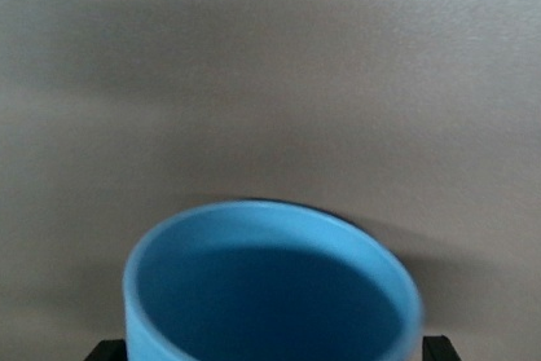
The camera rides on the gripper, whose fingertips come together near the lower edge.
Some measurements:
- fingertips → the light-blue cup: 0.6 inches.
